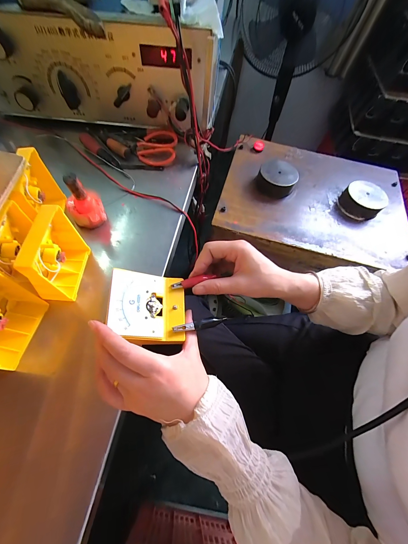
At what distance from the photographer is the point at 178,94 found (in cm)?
41.5

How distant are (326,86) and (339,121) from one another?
0.21m

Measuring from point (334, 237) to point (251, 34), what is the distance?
0.95 metres

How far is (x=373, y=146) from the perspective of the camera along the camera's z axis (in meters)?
1.08

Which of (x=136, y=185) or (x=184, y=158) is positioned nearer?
(x=136, y=185)

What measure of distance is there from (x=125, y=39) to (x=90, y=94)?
4.42 inches

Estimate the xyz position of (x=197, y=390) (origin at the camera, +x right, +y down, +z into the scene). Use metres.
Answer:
(-0.008, 0.122, 0.223)

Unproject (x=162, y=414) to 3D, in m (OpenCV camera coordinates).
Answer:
(-0.042, 0.140, 0.212)

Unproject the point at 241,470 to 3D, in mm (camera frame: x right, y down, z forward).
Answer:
(35, 190, 208)

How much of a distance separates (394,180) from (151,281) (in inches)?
29.17

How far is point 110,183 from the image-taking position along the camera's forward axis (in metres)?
0.38

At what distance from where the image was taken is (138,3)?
0.37m

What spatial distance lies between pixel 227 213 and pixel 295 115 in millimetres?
1126

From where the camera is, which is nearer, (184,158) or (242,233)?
(184,158)

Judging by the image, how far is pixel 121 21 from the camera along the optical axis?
331 millimetres

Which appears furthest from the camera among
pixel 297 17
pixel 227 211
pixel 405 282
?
pixel 297 17

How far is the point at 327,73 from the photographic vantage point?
1.13m

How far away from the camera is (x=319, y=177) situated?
64.7 centimetres

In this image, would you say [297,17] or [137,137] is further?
[297,17]

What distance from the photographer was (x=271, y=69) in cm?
106.0

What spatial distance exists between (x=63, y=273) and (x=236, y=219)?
0.37m

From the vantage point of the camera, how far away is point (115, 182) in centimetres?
38.2

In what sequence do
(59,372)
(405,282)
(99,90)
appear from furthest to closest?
(99,90) > (59,372) > (405,282)
